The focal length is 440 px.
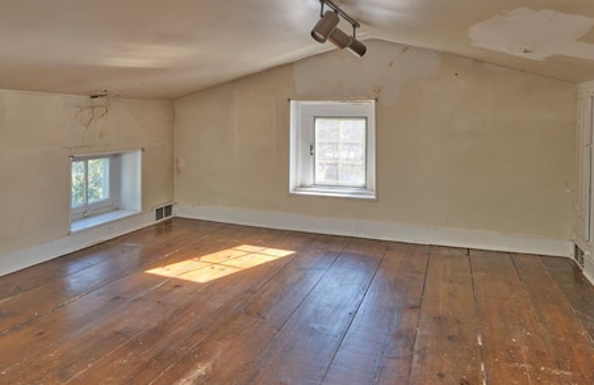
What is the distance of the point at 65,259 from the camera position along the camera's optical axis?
3717 millimetres

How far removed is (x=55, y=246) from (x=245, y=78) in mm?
2348

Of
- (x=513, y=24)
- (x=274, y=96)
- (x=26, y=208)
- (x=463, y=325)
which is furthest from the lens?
(x=274, y=96)

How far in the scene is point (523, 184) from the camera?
12.1 ft

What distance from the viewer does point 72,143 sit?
12.6ft

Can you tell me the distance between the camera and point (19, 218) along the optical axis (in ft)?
11.3

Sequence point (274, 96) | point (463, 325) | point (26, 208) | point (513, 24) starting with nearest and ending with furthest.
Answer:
point (513, 24) → point (463, 325) → point (26, 208) → point (274, 96)

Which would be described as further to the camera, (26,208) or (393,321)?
(26,208)

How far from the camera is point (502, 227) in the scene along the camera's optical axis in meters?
3.82

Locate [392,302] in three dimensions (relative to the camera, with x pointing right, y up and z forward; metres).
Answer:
(0.62, -0.71, 2.84)

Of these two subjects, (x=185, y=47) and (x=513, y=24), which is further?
(x=185, y=47)

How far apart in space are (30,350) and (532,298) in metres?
2.92

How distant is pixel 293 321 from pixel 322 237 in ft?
5.91

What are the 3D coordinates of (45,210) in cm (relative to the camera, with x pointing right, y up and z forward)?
(-201, -14, 366)

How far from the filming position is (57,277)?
3.31 meters

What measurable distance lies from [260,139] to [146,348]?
2.71m

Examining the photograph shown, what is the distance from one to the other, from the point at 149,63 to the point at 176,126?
190cm

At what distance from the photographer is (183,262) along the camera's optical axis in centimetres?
365

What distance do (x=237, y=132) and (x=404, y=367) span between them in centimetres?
323

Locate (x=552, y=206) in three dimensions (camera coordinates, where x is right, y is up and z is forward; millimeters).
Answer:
(2185, -122, 3632)

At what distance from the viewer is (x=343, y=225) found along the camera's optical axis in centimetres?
440

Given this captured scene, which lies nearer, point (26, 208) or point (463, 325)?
point (463, 325)

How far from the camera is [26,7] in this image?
5.99 feet
